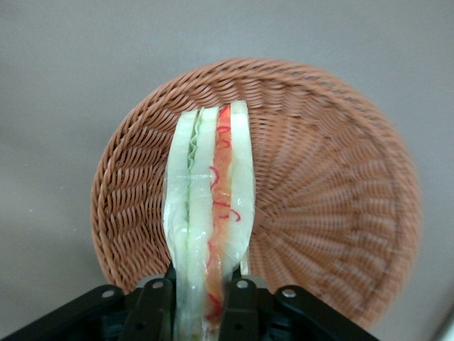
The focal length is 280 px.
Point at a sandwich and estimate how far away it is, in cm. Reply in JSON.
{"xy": [209, 214], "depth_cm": 14.0}
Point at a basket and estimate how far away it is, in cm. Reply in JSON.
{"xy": [327, 192], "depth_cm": 27.5}
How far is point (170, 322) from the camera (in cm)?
11.0
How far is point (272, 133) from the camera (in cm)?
26.8
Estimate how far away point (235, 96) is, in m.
0.246
